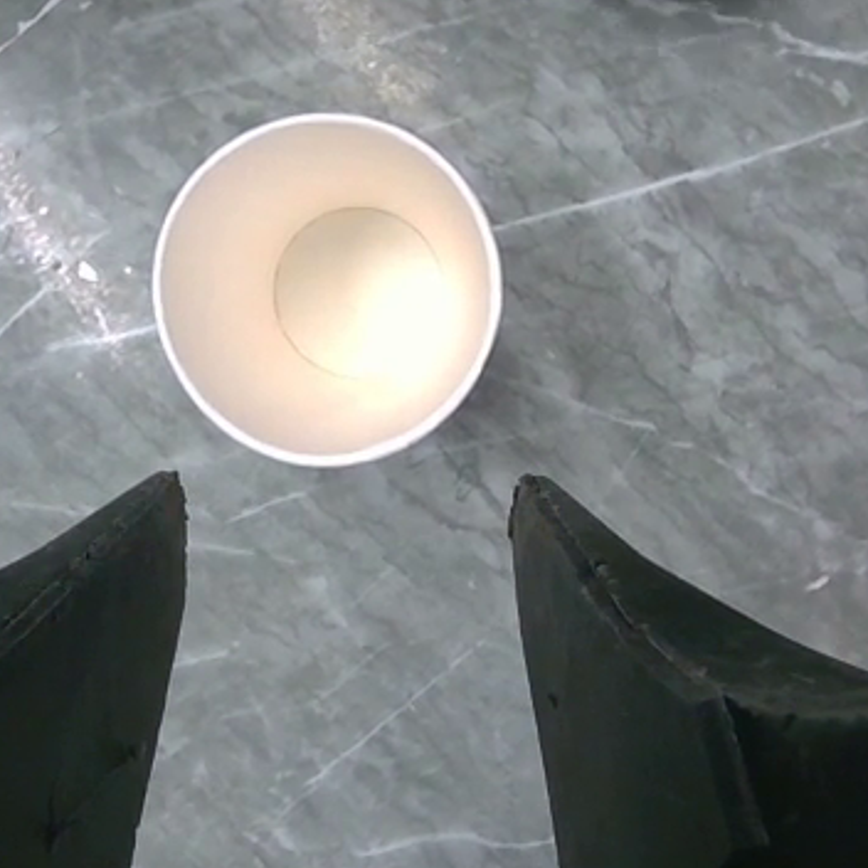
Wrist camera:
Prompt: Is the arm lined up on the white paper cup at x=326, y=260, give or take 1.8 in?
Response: no

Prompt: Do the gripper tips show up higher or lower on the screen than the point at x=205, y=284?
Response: In the 2D image, the gripper tips appear lower than the point at x=205, y=284.

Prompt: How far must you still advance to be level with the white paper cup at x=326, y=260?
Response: It's 6.8 in.

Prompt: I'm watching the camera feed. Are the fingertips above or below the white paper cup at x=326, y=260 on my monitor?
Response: In the 2D image, the fingertips are below the white paper cup at x=326, y=260.

